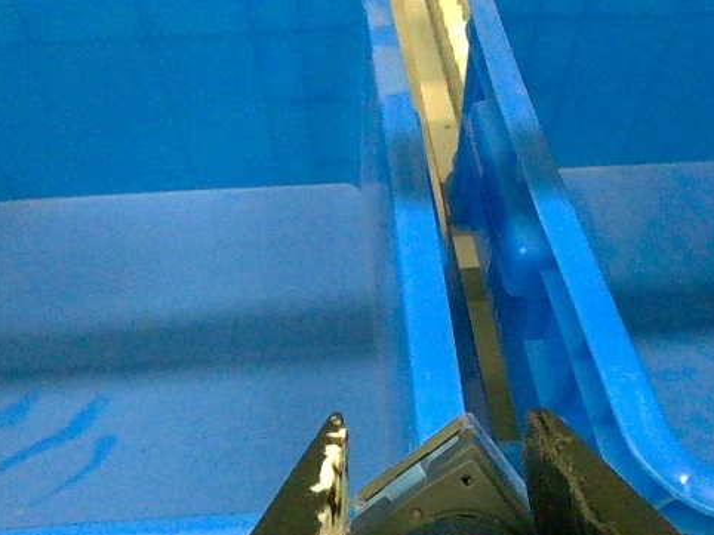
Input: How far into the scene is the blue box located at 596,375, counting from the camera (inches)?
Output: Around 7.1 inches
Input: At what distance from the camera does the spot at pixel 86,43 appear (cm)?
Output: Around 37.4 centimeters
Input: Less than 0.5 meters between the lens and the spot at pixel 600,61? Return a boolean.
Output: True
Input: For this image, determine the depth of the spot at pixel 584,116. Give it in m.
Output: Around 0.432 meters
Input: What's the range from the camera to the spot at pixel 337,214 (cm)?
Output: Around 45.0 centimeters
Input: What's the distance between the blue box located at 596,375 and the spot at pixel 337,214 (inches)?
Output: Around 11.5 inches
